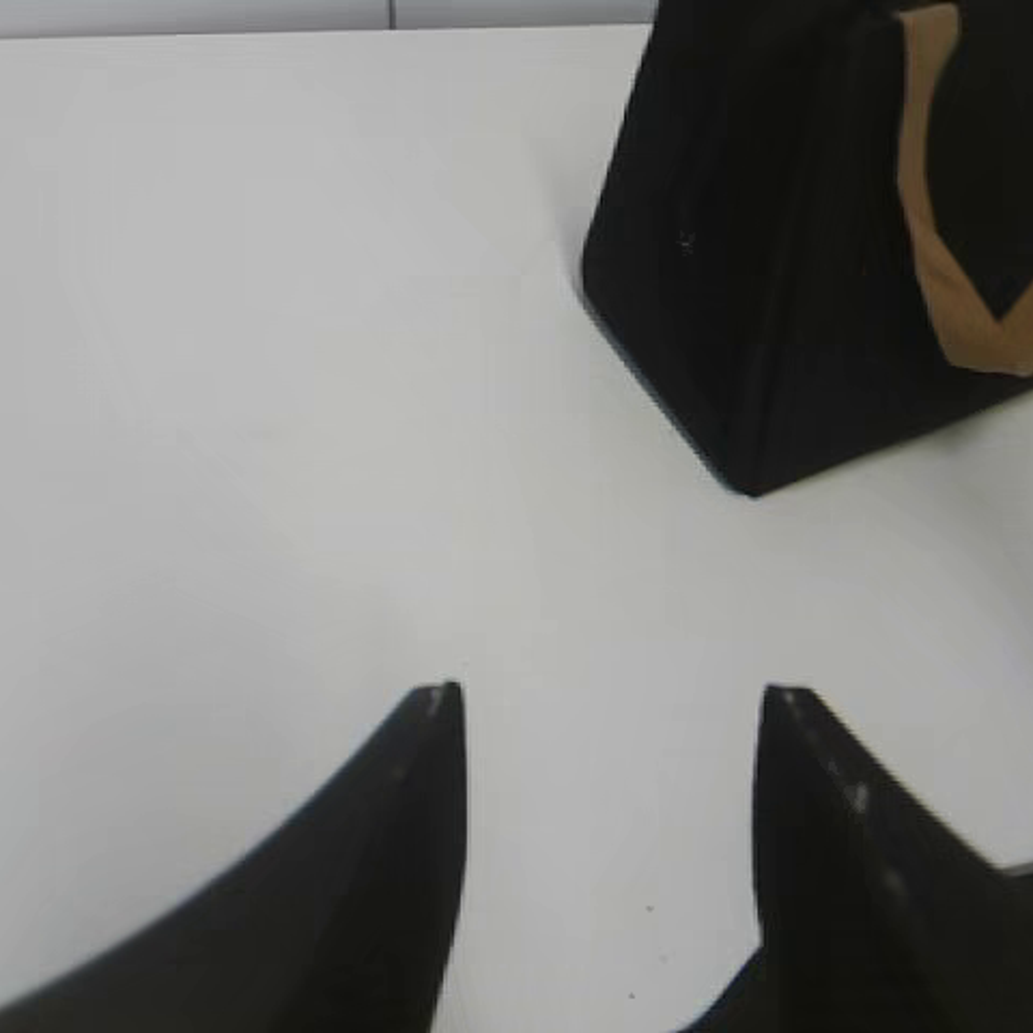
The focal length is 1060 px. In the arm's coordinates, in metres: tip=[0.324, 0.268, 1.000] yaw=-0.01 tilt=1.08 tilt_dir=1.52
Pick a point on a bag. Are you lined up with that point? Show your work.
Bag: pixel (825, 235)
Where the gripper would land, going straight down: below the image
Gap right in the image ≈ 0.085 m
Gap up in the image ≈ 0.257 m
Image right, in the arm's axes = (cos(yaw), sin(yaw)) = (cos(-0.01), sin(-0.01)) = (1.000, -0.010)
Image up, in the arm's axes = (-sin(yaw), cos(yaw)) = (0.010, 1.000)
Move = gap right · image right + gap up · image up = 0.085 · (1.000, -0.010) + 0.257 · (0.010, 1.000) = (0.088, 0.256) m
Target = tip + move = (0.324, 0.268) + (0.088, 0.256) = (0.412, 0.524) m
Distance to move = √(0.088² + 0.256²) = 0.271 m
Lined up (within 0.02 m)? 0.271 ≥ 0.02, so no
